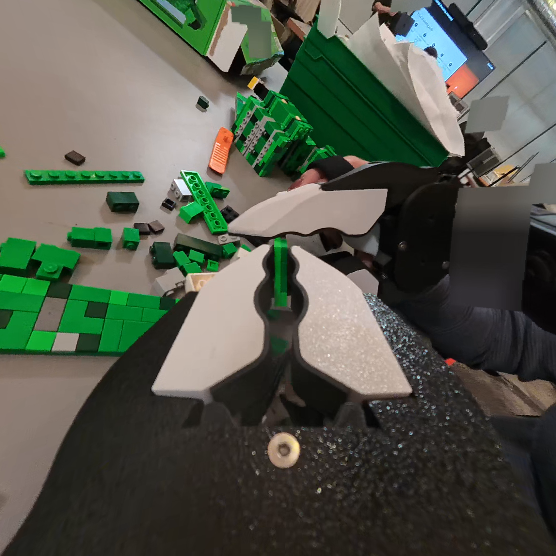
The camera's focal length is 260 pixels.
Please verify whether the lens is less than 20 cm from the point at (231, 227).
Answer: yep
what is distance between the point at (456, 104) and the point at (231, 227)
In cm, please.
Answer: Going straight from the point at (456, 104) to the point at (231, 227) covers 324.4 cm.
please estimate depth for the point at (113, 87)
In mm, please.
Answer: The point at (113, 87) has a depth from the camera of 227 mm.
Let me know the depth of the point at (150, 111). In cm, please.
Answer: Looking through the camera, the point at (150, 111) is about 24.1 cm away.
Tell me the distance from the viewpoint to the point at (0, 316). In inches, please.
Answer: The depth of the point at (0, 316) is 4.2 in.
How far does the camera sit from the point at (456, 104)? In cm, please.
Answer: The range from the camera to the point at (456, 104) is 238.4 cm.
